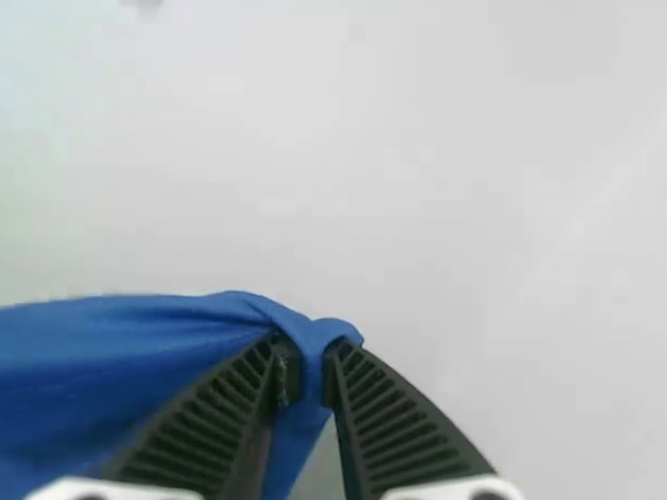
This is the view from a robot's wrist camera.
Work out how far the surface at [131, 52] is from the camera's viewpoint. 38.2 centimetres
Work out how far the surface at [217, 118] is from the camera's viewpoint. 38.3 centimetres
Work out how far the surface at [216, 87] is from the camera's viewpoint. 38.4 centimetres
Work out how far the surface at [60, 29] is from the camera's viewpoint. 38.5 centimetres
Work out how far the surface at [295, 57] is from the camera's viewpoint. 37.7 centimetres
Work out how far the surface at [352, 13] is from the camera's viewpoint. 36.9 centimetres
